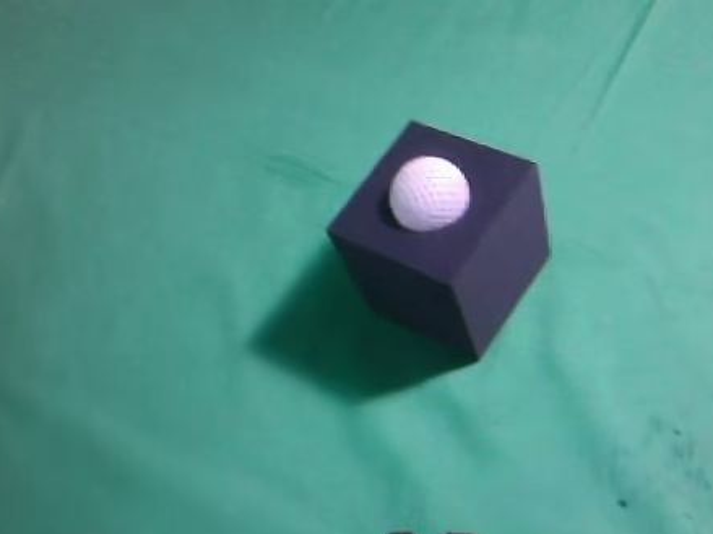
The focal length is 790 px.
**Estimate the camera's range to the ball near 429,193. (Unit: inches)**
15.3in

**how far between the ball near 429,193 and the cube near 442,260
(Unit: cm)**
3.4cm

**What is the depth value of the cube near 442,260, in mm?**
385mm

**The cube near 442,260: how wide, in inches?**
4.3in

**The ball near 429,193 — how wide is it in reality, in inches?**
1.6in

